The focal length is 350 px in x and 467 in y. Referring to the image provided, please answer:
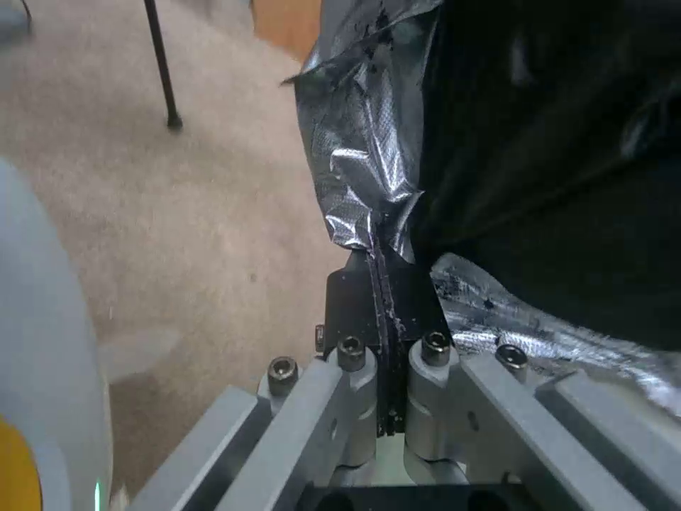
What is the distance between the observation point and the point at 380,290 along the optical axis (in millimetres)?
123
